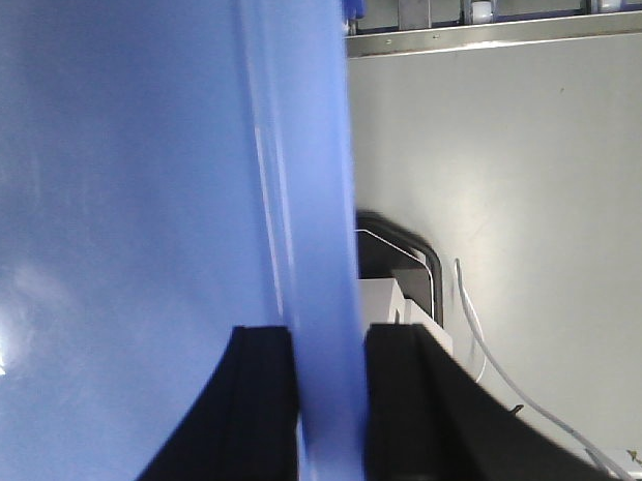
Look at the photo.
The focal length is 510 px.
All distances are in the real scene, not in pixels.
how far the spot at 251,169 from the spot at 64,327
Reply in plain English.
The segment joining the spot at 251,169 and the spot at 64,327 has a length of 9.0 cm.
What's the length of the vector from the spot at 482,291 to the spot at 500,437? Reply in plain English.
The 3D distance between the spot at 482,291 and the spot at 500,437 comes to 97.8 cm.
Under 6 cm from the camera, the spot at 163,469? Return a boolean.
false
